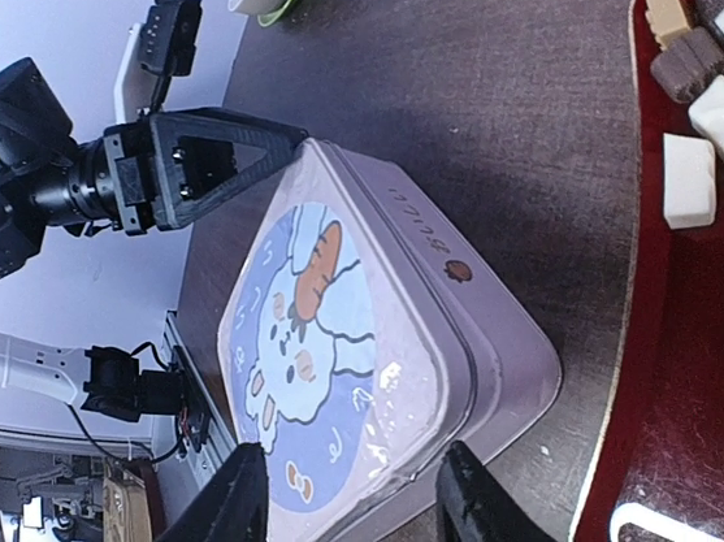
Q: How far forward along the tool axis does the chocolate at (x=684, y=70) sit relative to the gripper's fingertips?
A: 5.9 cm.
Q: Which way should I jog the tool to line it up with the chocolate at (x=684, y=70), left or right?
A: Right.
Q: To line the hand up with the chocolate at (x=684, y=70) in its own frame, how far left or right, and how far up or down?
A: 11.2 cm right / 9.1 cm up.
